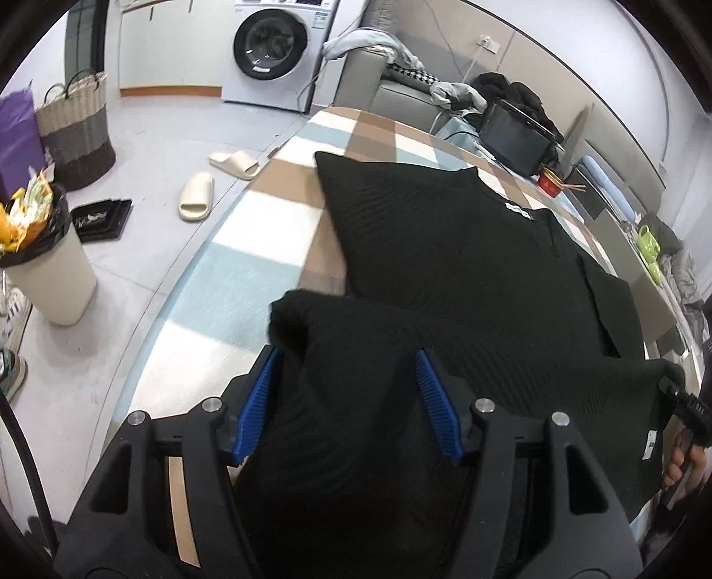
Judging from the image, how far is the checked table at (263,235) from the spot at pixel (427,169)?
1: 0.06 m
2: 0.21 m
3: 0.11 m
2: 0.21 m
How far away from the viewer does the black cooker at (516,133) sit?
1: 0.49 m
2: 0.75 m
2: 0.75 m
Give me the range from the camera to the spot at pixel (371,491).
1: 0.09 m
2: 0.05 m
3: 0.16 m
1: 0.09 m
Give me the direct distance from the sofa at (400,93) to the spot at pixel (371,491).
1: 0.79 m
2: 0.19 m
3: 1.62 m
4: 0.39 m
3: 1.62 m
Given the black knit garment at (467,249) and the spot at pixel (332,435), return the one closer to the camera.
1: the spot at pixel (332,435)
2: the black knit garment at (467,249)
1: the spot at pixel (332,435)
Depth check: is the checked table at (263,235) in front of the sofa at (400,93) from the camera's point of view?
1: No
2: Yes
2: Yes
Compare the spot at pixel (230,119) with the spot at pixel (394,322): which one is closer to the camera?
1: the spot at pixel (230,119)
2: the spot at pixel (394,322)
2: the spot at pixel (394,322)
